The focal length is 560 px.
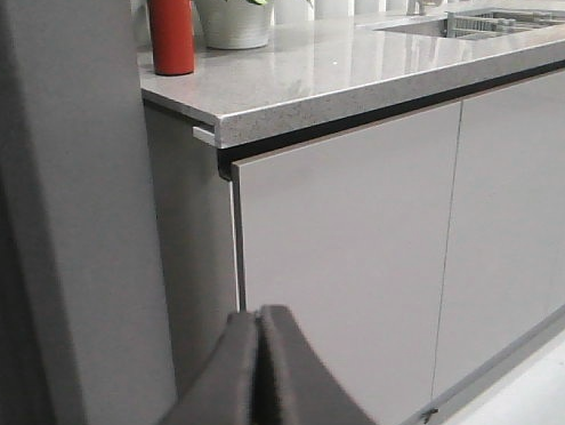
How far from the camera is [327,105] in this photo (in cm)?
79.1

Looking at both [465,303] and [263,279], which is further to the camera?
[465,303]

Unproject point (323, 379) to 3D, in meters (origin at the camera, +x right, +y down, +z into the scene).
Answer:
(0.006, 0.025, 0.087)

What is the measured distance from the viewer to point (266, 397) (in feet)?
0.309

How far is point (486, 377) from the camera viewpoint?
64.19 inches

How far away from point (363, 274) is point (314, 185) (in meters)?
0.224

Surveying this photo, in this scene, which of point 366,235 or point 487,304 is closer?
point 366,235

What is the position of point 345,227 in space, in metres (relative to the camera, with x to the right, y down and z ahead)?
(0.103, 0.025, 0.928)

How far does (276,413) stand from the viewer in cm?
8.1

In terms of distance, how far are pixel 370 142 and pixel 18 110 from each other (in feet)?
2.345

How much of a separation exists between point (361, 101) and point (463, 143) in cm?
32.4

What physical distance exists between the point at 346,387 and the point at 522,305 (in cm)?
61.9

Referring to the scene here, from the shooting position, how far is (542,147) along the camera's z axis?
48.59 inches

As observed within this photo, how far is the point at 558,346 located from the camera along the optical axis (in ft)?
5.875

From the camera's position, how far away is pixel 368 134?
894 mm

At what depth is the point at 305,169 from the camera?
2.753 feet

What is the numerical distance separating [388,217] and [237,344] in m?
0.911

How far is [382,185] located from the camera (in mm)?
950

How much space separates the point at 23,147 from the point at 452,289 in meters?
1.093

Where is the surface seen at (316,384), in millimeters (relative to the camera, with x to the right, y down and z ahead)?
(5, 26, 85)
